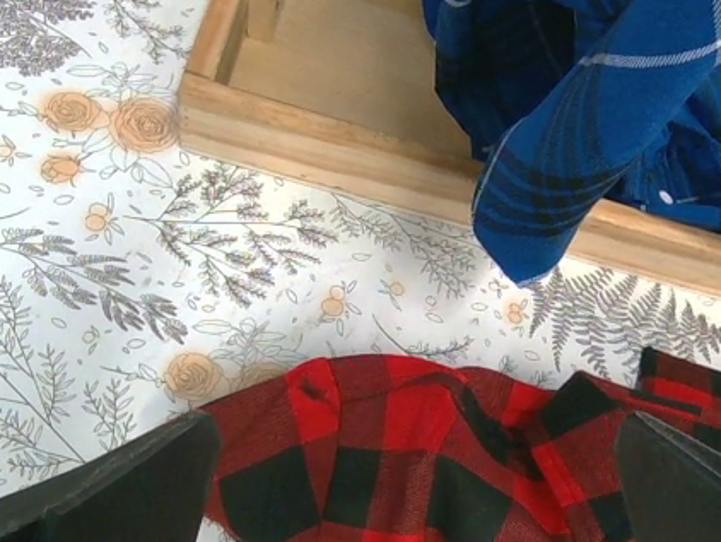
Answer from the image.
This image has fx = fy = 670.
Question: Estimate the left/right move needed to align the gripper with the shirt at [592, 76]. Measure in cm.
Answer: right: 5.6 cm

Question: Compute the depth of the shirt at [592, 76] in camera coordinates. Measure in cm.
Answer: approximately 21.5 cm

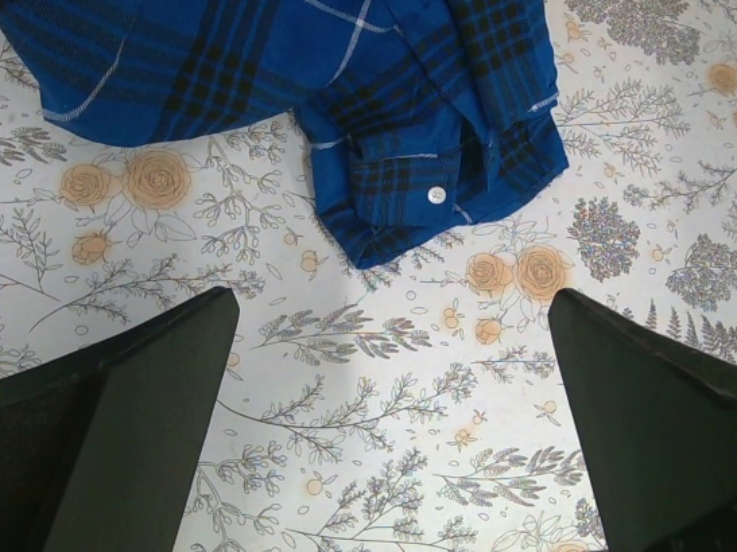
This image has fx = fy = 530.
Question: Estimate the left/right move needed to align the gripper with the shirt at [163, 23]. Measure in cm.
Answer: left: 9.4 cm

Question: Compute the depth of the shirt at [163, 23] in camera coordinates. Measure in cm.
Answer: approximately 21.1 cm

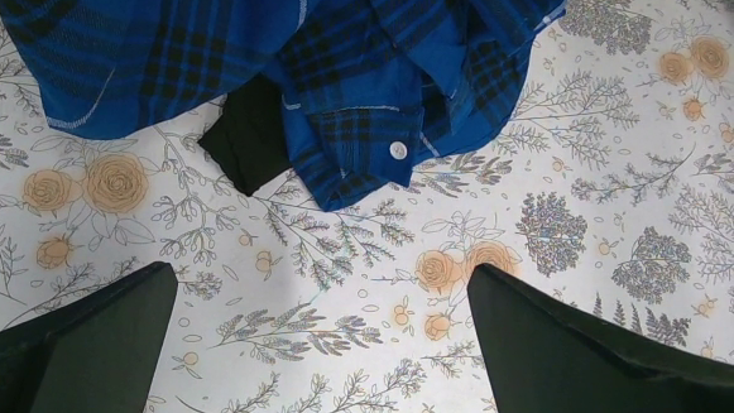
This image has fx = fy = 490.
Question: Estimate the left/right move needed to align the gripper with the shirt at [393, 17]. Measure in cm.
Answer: right: 3.4 cm

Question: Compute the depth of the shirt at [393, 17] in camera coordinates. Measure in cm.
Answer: approximately 23.8 cm

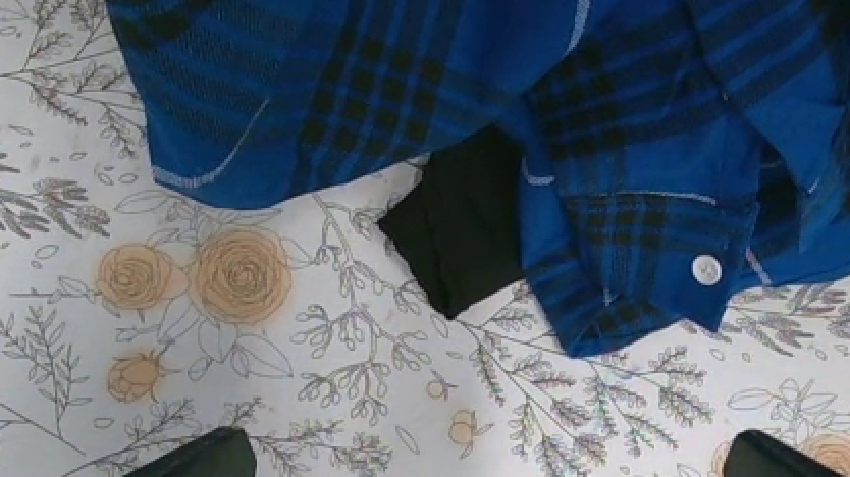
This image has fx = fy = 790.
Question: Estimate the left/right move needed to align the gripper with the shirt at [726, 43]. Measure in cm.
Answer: right: 6.8 cm

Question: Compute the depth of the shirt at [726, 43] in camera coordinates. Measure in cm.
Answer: approximately 22.8 cm

